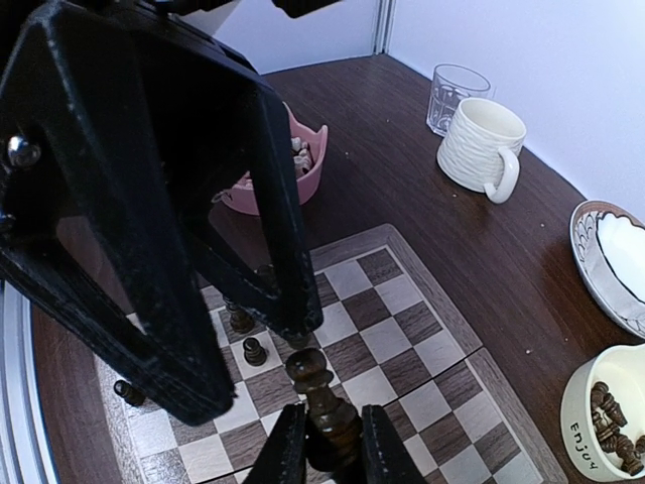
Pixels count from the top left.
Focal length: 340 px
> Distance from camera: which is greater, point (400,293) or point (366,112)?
Looks like point (366,112).
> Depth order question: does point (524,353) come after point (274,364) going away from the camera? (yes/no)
Yes
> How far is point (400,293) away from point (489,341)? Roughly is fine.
Around 97 mm.
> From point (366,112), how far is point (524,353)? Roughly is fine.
~395 mm
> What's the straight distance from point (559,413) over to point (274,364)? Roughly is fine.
Straight line: 253 mm.
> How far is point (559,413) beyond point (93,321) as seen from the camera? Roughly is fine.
Estimated 172 mm.
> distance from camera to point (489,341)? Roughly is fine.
It's about 274 mm away.
